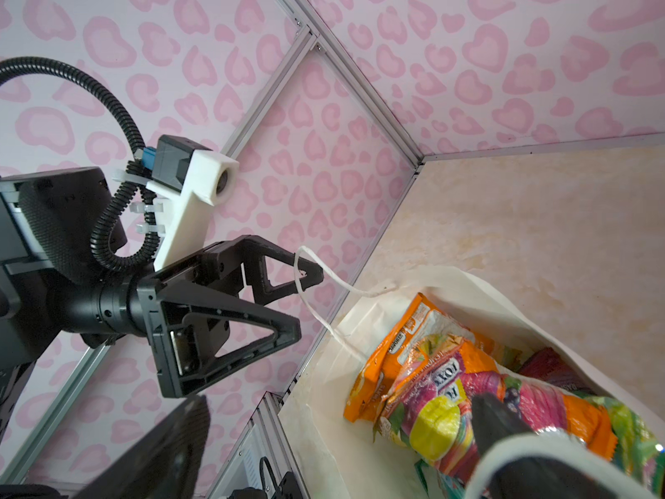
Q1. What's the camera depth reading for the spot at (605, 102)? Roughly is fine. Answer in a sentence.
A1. The estimated depth of the spot at (605, 102) from the camera is 40 cm.

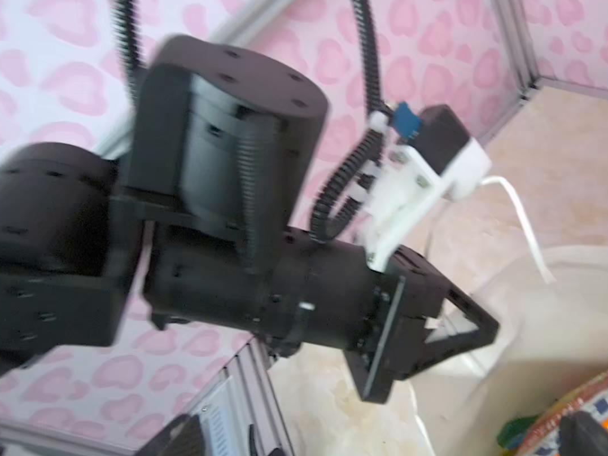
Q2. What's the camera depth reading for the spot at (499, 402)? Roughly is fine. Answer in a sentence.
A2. The estimated depth of the spot at (499, 402) from the camera is 28 cm.

